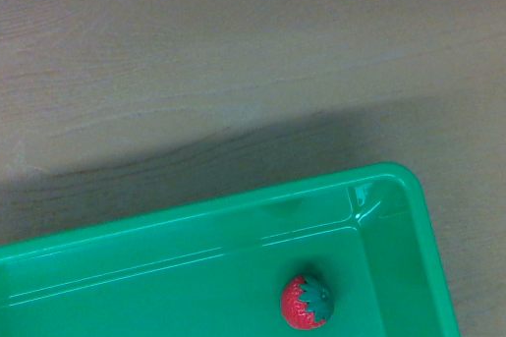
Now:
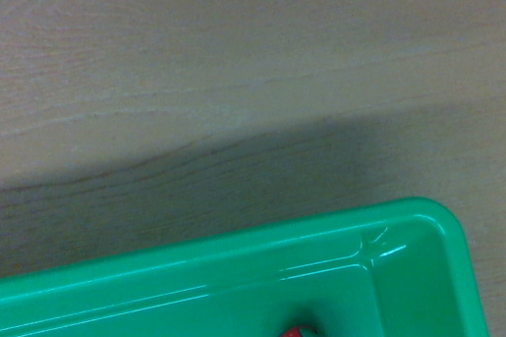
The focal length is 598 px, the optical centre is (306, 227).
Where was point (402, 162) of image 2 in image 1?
[384, 144]
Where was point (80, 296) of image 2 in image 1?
[132, 250]
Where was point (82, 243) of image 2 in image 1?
[130, 214]
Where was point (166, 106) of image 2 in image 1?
[194, 104]
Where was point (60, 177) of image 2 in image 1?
[112, 162]
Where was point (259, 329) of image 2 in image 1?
[272, 280]
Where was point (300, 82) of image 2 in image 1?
[300, 82]
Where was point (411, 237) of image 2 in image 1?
[384, 194]
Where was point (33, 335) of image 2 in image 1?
[94, 286]
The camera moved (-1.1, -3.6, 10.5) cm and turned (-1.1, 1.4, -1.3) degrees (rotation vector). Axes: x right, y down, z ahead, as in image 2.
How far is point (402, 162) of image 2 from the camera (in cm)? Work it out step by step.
Match in image 1: (384, 144)
Lens distortion: small
Without the rotation = (384, 144) rotated by (1.1, -1.4, 1.3) degrees = (371, 134)
Parallax in x = 371 - 402 = -31 px
Pixels from centre = 371 - 306 = 65 px
Depth = (focal length * move right - pixels from centre * move ahead) / parallax = (598 * (-1.1) - 65 * 10.5) / (-31) = (-657.8 - 682.5) / (-31) = -1340.3 / (-31) = 43.2 cm
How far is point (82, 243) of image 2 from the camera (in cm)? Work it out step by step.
Match in image 1: (130, 214)
Lens distortion: small
Without the rotation = (130, 214) rotated by (1.1, -1.4, 1.3) degrees = (114, 198)
Parallax in y = 198 - 243 = -45 px
Pixels from centre = 198 - 227 = -29 px
Depth = (focal length * move down - pixels from centre * move ahead) / parallax = (598 * (-3.6) - (-29) * 10.5) / (-45) = (-2152.8 - (-304.5)) / (-45) = -1848.3 / (-45) = 41.1 cm
